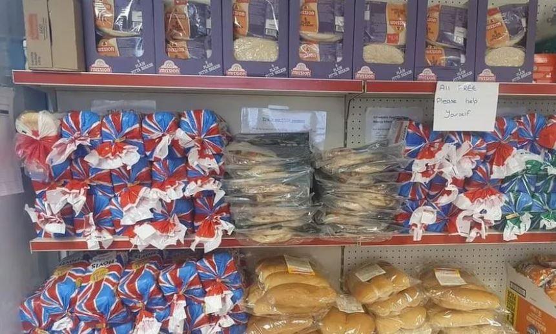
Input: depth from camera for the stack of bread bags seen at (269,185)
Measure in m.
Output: 1.109 meters
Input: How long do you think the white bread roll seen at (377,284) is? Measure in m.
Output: 0.183 meters
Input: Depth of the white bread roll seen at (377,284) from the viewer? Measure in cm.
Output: 125.0 centimeters
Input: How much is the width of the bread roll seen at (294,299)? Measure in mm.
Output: 81 millimeters
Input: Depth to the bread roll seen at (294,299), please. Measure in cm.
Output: 113.5 centimeters
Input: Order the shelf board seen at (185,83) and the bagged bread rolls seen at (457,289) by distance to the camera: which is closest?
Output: The shelf board
